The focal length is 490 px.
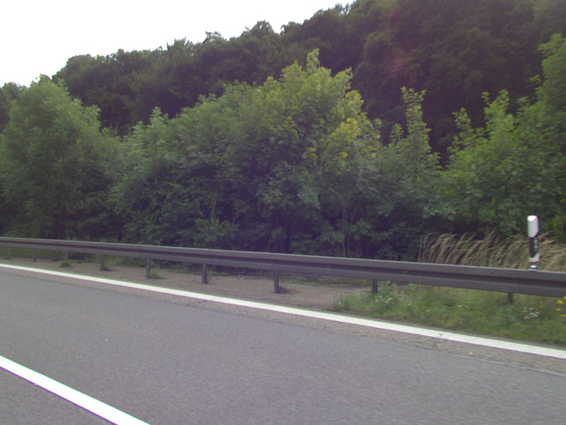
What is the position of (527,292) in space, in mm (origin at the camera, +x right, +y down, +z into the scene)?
(3013, 963, 6244)

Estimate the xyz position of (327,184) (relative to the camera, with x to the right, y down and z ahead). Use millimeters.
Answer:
(1166, -725, 12950)

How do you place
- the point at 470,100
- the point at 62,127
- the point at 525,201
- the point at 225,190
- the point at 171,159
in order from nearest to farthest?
1. the point at 525,201
2. the point at 225,190
3. the point at 171,159
4. the point at 62,127
5. the point at 470,100

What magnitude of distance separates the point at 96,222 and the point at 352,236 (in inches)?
345

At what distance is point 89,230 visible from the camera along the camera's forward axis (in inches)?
660

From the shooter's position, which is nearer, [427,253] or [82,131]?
[427,253]

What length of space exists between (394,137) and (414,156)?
1545mm

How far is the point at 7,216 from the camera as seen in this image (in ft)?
68.9

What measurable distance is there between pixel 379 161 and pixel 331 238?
325cm

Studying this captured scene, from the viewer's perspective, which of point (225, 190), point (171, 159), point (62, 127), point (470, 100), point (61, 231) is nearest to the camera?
point (225, 190)

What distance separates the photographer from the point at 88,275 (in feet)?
38.5

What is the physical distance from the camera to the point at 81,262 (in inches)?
638

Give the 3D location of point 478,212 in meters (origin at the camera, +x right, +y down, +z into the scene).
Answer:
(4.87, -0.01, 12.49)

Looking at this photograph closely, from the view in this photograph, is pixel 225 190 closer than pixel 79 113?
Yes

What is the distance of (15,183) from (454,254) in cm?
1519

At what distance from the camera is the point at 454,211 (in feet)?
39.7

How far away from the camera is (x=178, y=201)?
14773mm

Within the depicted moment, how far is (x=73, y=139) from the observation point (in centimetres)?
1813

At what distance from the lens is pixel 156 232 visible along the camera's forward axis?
15.1 meters

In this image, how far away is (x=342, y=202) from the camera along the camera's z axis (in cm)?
1291

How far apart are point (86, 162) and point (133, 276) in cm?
643

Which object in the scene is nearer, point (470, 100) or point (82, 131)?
point (82, 131)

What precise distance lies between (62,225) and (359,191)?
36.0 ft
